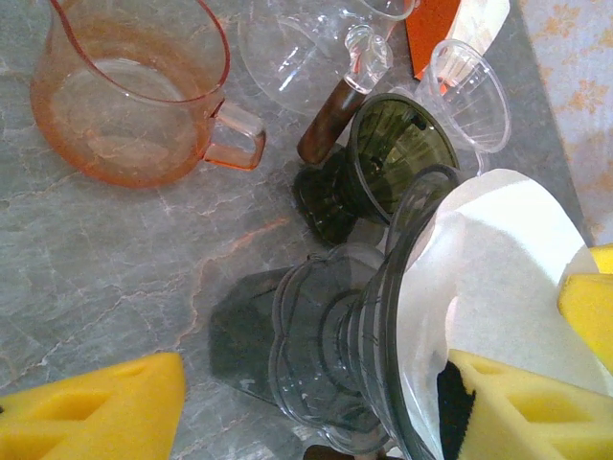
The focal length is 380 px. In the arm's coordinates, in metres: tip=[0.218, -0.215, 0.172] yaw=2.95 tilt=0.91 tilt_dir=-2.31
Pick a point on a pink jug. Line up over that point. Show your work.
Pink jug: at (124, 95)
Where the gripper would land: (158, 356)
Gap right in the image ≈ -0.043 m
Gap up in the image ≈ 0.112 m
Image right, in the arm's axes = (cos(yaw), sin(yaw)) = (cos(2.95), sin(2.95)) = (-0.982, 0.190)
Image up, in the arm's axes = (-sin(yaw), cos(yaw)) = (-0.190, -0.982)
Move = gap right × image right + gap up × image up = -0.043 × (-0.982, 0.190) + 0.112 × (-0.190, -0.982) = (0.021, -0.118) m
Target = tip + move = (0.218, -0.215) + (0.021, -0.118) = (0.239, -0.333) m
Distance to move = √(0.021² + (-0.118)²) = 0.120 m
Lined up before moving (within 0.02 m)? 0.120 ≥ 0.02, so no
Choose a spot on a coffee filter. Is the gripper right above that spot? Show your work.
Coffee filter: at (498, 268)
Where the gripper would land: (158, 356)
Gap right in the image ≈ 0.063 m
Gap up in the image ≈ 0.029 m
Image right, in the arm's axes = (cos(yaw), sin(yaw)) = (cos(2.95), sin(2.95)) = (-0.982, 0.190)
Image up, in the arm's axes = (-sin(yaw), cos(yaw)) = (-0.190, -0.982)
Move = gap right × image right + gap up × image up = 0.063 × (-0.982, 0.190) + 0.029 × (-0.190, -0.982) = (-0.067, -0.017) m
Target = tip + move = (0.218, -0.215) + (-0.067, -0.017) = (0.151, -0.232) m
Distance to move = √((-0.067)² + (-0.017)²) = 0.069 m
Lined up (within 0.02 m)? 0.069 ≥ 0.02, so no
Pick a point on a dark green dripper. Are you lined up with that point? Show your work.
Dark green dripper: at (402, 153)
Where the gripper would land: (158, 356)
Gap right in the image ≈ 0.163 m
Gap up in the image ≈ 0.153 m
Image right, in the arm's axes = (cos(yaw), sin(yaw)) = (cos(2.95), sin(2.95)) = (-0.982, 0.190)
Image up, in the arm's axes = (-sin(yaw), cos(yaw)) = (-0.190, -0.982)
Move = gap right × image right + gap up × image up = 0.163 × (-0.982, 0.190) + 0.153 × (-0.190, -0.982) = (-0.189, -0.119) m
Target = tip + move = (0.218, -0.215) + (-0.189, -0.119) = (0.029, -0.334) m
Distance to move = √((-0.189)² + (-0.119)²) = 0.223 m
Lined up (within 0.02 m)? 0.223 ≥ 0.02, so no
